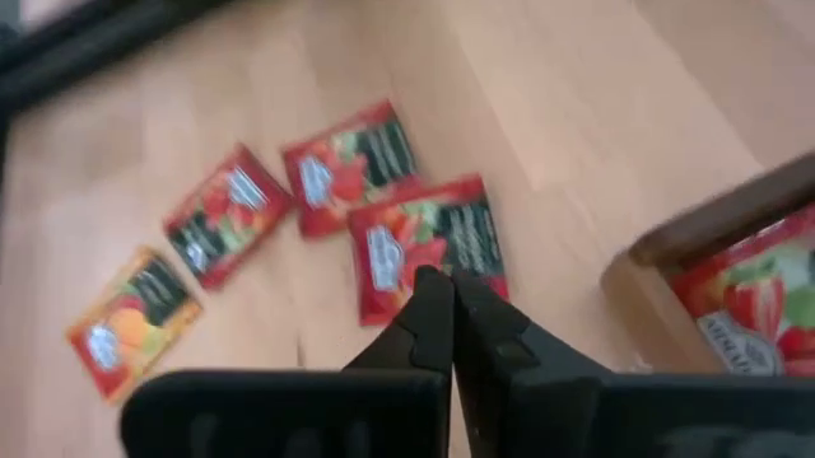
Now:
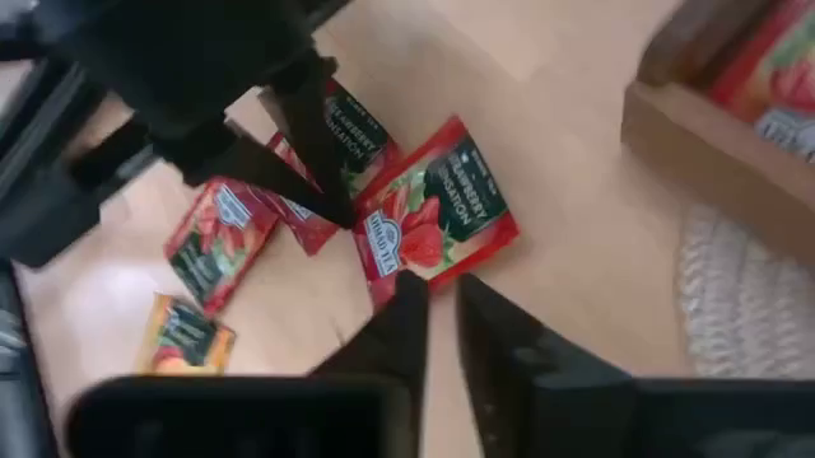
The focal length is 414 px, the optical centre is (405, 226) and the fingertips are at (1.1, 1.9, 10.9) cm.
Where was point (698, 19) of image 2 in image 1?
[685, 234]
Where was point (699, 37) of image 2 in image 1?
[685, 242]
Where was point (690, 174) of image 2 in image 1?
[643, 333]
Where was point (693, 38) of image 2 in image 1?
[679, 243]
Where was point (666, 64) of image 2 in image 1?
[653, 253]
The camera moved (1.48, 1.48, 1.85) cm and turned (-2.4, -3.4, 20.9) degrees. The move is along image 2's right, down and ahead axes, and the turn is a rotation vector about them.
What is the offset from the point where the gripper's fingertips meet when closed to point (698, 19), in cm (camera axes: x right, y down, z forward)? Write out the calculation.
In image 1: (685, 234)
Lens distortion: small
Without the rotation = (685, 234) rotated by (2.4, 3.4, -20.9) degrees = (704, 107)
Shift in y = 107 − 19 = 88 px
Pixels from centre = 107 − 226 = -119 px
Depth = (focal length × move down − pixels from centre × move ahead) / shift = (414 × 1.48 − (-119) × 1.85) / 88 = (612.72 − (-220.15)) / 88 = 832.87 / 88 = 9.5 cm
Right of the camera = (x − centre x) × depth / focal length = (698 − 405) × 9.5 / 414 = 6.7 cm
Down from the camera = (y − centre y) × depth / focal length = (19 − 226) × 9.5 / 414 = -4.8 cm
Offset = (right, down, depth) − fingertips = (6.7, -4.8, 9.5) − (1.1, 1.9, 10.9) = (5.6, -6.7, -1.4) cm
Is that point where the fingertips would close? no
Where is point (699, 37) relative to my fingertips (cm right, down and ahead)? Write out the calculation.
In image 1: (685, 242)
Lens distortion: small
Without the rotation = (685, 242) rotated by (2.4, 3.4, -20.9) degrees = (706, 115)
Shift in y = 115 − 37 = 78 px
Pixels from centre = 115 − 226 = -111 px
Depth = (focal length × move down − pixels from centre × move ahead) / shift = (414 × 1.48 − (-111) × 1.85) / 78 = (612.72 − (-205.35)) / 78 = 818.07 / 78 = 10.5 cm
Right of the camera ≈ 7.6 cm
Down from the camera ≈ -4.9 cm
Offset = (right, down, depth) − fingertips = (7.6, -4.9, 10.5) − (1.1, 1.9, 10.9) = (6.5, -6.8, -0.4) cm
Is that point where the fingertips would close? no
